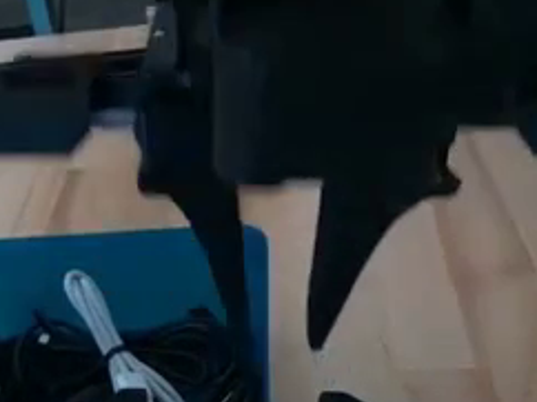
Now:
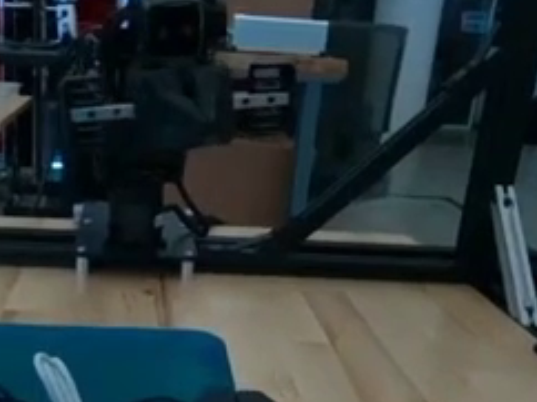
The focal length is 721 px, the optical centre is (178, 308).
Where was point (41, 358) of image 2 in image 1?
[71, 279]
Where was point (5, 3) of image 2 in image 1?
out of view
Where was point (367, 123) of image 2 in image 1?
out of view
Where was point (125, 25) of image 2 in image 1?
out of view
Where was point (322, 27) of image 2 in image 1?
out of view
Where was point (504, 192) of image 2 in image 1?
out of view
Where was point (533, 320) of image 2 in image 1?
out of view
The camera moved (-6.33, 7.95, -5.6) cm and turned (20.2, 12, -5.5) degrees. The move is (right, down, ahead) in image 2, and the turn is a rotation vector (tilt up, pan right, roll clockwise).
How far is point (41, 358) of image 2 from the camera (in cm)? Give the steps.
Match in image 1: (71, 279)
Lens distortion: small
Without the rotation = (71, 279) rotated by (-20.2, -12, 5.5) degrees = (-111, 528)
Parallax in y = 528 - 358 = 170 px
Pixels from centre = 528 - 308 = 220 px
Depth = (focal length · move down - pixels from centre · move ahead) / parallax = (721 · 7.95 - 220 · (-5.6)) / 170 = (5731.95 - (-1232)) / 170 = 6963.95 / 170 = 41.0 cm
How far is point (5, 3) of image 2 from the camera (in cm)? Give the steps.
Match in image 1: out of view, so can't triangulate
Depth by eye ≈ 390.3 cm
